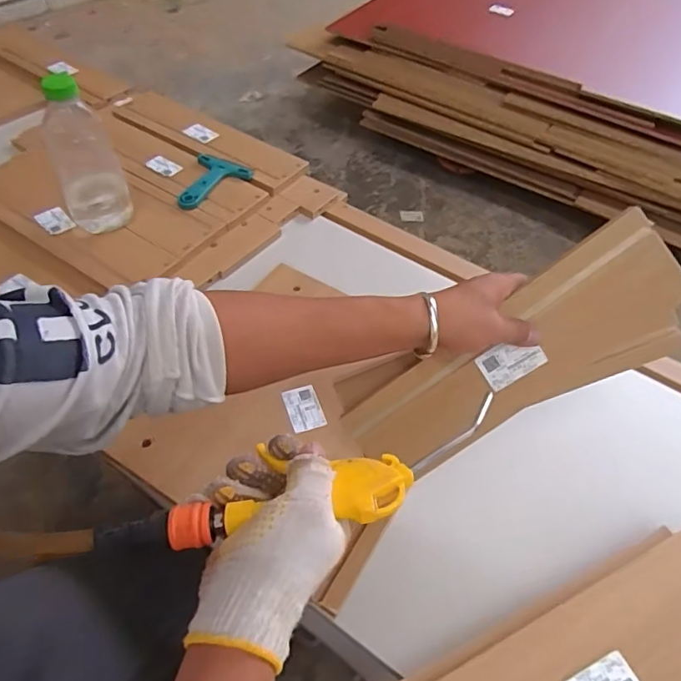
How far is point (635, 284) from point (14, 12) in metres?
2.179

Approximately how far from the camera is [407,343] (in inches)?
19.38

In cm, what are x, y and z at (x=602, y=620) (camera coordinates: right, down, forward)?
(23.6, 25.2, 49.8)

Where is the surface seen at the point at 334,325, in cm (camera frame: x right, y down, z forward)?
(-0.5, -1.3, 46.7)

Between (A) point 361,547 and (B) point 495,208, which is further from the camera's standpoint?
(B) point 495,208

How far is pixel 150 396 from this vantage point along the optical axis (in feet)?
1.418

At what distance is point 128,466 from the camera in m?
0.606

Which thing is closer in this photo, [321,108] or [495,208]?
[495,208]

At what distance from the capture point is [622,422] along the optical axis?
714 mm

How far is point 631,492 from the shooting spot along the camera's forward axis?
2.206ft

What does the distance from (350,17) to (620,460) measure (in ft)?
4.308

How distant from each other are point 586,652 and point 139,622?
0.448 metres

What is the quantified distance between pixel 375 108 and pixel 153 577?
1210mm

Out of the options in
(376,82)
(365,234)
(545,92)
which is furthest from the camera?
(376,82)

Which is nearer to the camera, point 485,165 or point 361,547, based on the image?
point 361,547

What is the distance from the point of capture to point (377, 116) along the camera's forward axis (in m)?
1.435

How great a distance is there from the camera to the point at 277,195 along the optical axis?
900mm

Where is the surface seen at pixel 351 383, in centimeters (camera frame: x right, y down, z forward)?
(1.2, 4.4, 56.6)

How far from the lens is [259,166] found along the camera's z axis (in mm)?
933

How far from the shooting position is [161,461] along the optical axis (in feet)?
2.033

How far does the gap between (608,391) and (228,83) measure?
1625mm

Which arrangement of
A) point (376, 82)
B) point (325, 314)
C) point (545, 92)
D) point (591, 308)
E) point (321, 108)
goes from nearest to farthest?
point (325, 314) < point (591, 308) < point (545, 92) < point (376, 82) < point (321, 108)

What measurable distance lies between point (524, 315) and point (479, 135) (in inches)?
35.82
